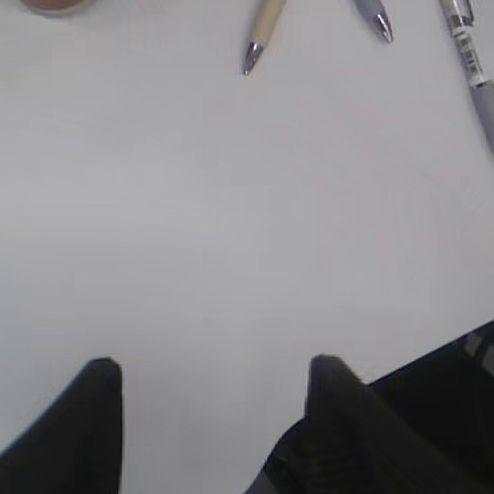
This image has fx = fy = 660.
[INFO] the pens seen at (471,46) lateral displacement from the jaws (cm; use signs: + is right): +15
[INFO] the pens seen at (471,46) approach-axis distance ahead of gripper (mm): 283
